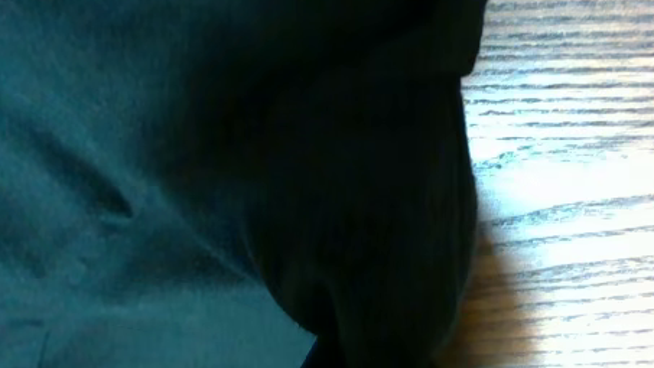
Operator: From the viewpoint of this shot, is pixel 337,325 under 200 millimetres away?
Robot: yep
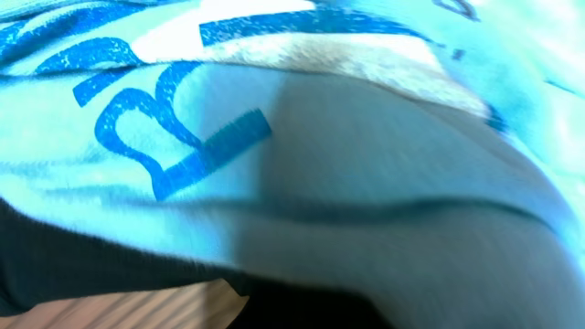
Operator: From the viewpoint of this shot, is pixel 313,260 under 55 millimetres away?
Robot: nope
